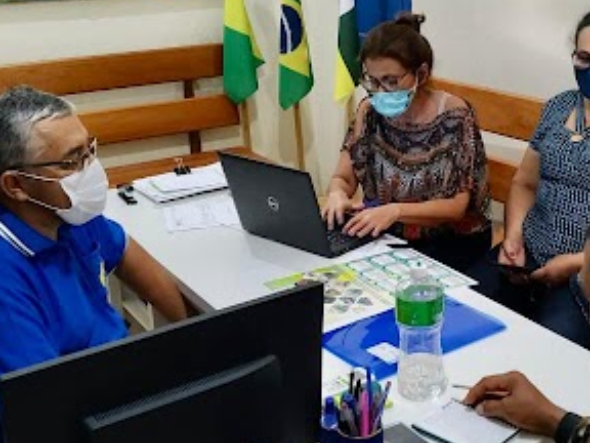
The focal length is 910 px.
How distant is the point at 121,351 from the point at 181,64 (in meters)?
3.37

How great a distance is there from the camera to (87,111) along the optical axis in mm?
4227

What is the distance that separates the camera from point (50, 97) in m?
1.79

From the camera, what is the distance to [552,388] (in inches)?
61.9

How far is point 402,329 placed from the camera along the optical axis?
64.3 inches

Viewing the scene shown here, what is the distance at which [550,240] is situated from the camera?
254cm

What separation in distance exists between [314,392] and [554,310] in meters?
1.25

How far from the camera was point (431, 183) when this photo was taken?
8.53 feet

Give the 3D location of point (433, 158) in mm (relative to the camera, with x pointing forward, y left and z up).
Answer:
(2599, -400, 180)

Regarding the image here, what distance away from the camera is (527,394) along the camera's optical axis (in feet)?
4.74

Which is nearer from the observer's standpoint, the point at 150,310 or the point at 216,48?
the point at 150,310

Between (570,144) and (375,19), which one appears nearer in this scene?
(570,144)

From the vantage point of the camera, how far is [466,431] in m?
1.44

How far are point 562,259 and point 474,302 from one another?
0.56 metres

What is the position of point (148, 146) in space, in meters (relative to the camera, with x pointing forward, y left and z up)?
(4.44, 0.69, 0.36)

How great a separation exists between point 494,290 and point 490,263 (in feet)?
0.44

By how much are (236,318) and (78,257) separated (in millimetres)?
731

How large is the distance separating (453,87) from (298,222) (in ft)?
4.93

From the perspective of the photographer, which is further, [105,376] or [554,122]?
[554,122]

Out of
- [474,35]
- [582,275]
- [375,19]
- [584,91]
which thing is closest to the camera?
[582,275]

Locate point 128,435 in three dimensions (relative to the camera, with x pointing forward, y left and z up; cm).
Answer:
(112, 20, -25)

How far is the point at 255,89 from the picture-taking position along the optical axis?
4.34 meters

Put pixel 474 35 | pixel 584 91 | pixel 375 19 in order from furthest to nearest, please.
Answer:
pixel 375 19 → pixel 474 35 → pixel 584 91
